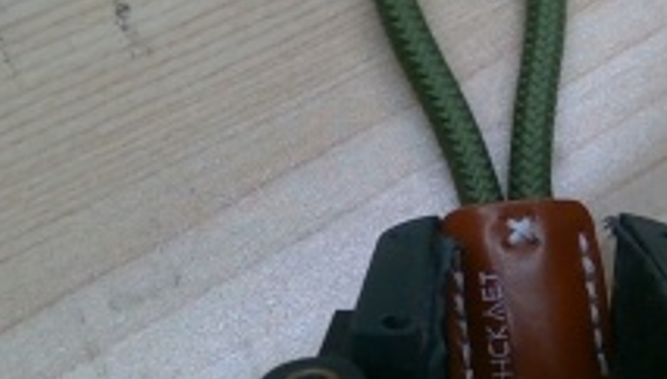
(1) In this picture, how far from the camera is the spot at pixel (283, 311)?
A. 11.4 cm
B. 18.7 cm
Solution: A
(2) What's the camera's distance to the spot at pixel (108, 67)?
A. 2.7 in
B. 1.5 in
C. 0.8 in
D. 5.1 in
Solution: D
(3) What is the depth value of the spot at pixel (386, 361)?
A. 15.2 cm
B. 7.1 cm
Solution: B
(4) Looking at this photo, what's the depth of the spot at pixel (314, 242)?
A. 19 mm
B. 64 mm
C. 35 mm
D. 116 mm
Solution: D
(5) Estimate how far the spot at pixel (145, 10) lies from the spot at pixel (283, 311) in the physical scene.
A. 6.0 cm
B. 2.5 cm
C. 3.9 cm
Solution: A
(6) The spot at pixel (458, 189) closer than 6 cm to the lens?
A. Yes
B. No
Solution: B
